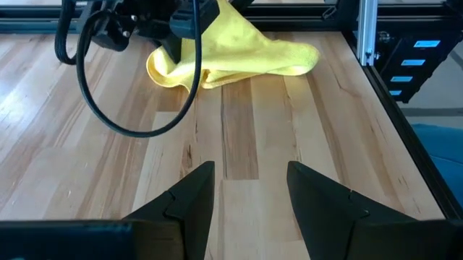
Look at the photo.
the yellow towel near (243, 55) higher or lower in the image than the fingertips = Higher.
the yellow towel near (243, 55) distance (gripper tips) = 26.5 cm.
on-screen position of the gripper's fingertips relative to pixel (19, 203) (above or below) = Above.
